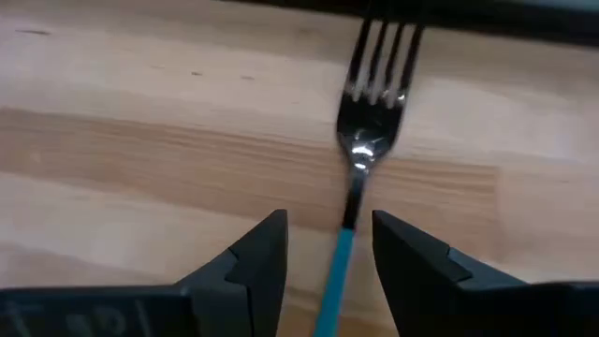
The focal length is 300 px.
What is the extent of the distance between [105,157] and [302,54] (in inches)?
3.74

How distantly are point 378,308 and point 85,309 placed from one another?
96 millimetres

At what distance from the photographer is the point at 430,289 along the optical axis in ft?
0.214

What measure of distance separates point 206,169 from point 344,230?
0.060 meters

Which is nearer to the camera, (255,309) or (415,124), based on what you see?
(255,309)

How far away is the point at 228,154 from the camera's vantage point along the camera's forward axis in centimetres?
12.4

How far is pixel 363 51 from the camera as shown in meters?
0.133

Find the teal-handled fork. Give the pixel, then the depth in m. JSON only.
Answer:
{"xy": [360, 160], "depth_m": 0.121}

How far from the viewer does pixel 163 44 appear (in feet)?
0.454

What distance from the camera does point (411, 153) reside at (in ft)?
0.400

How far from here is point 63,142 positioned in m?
0.128

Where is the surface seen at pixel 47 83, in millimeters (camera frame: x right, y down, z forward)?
(-116, -38, 135)

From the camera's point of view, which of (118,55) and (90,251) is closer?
(90,251)

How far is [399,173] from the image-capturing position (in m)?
0.120

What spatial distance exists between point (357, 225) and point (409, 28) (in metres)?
0.091

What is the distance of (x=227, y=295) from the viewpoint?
4.7cm

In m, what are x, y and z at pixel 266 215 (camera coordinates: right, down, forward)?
(-0.015, 0.018, 0.118)

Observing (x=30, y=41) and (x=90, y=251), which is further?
(x=30, y=41)
